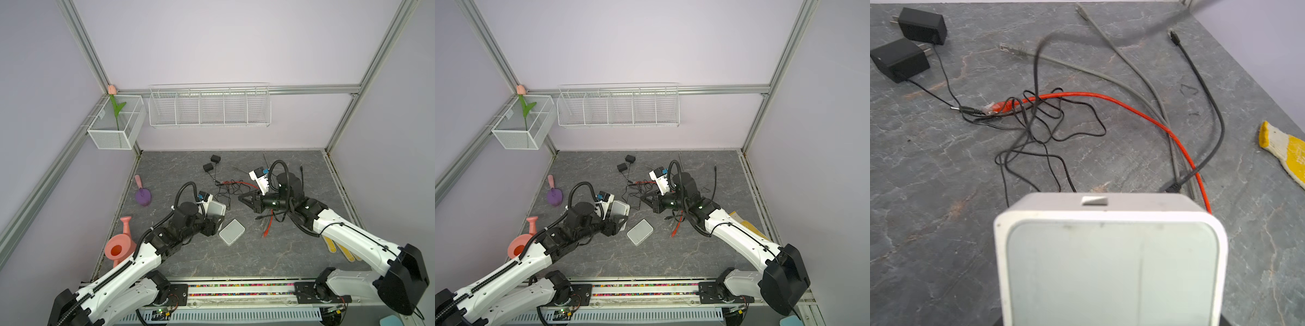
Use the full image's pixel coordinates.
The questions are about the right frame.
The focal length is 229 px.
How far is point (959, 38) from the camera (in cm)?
36.9
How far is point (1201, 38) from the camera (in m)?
0.601
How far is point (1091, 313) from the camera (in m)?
0.073
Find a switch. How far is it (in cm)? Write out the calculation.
Position in the image: (1110, 286)
Endpoints: (1000, 293), (1223, 293)
Span in pixels = 1223 - 1000 = 223 px
Physical span ≈ 7.0 cm
Depth = focal length × physical span / span in pixels = 229 × 7.0 / 223 = 7.2 cm
